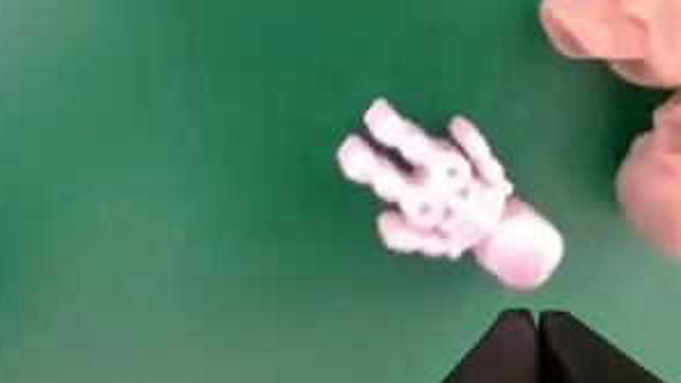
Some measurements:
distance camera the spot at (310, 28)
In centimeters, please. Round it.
Approximately 10 cm

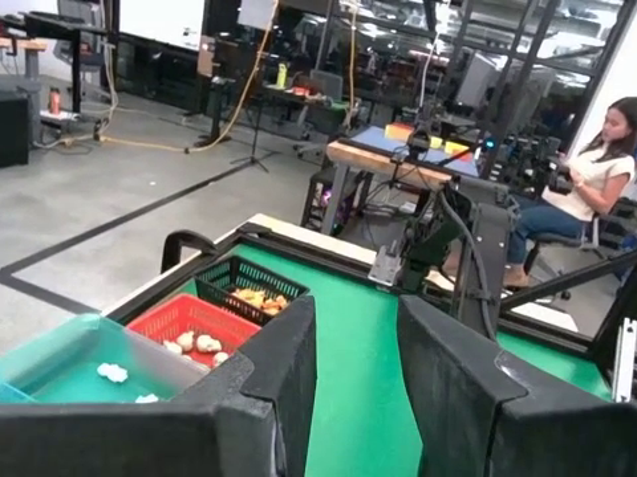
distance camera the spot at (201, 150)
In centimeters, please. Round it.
Approximately 447 cm

